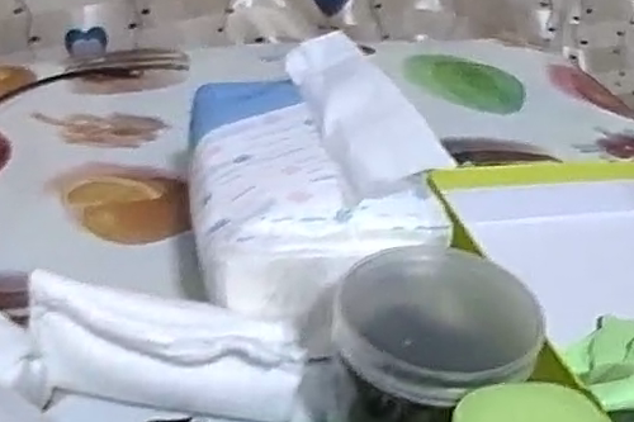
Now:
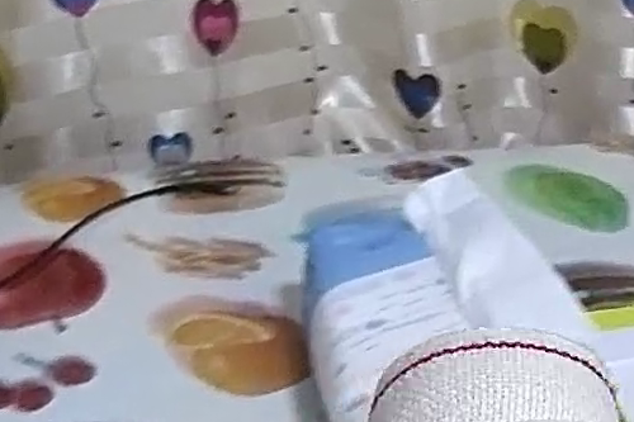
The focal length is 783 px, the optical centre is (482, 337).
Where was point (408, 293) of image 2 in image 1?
[276, 133]
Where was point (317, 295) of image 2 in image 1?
[195, 143]
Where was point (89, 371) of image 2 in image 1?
out of view
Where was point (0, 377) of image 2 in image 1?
out of view
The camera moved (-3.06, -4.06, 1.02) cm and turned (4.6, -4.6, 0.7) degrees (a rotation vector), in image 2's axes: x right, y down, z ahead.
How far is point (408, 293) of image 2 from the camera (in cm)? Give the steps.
In image 1: (276, 133)
Lens distortion: too large to triangulate
Depth: about 30.9 cm
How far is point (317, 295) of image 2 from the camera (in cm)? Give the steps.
In image 1: (195, 143)
Lens distortion: too large to triangulate
Depth: about 32.4 cm
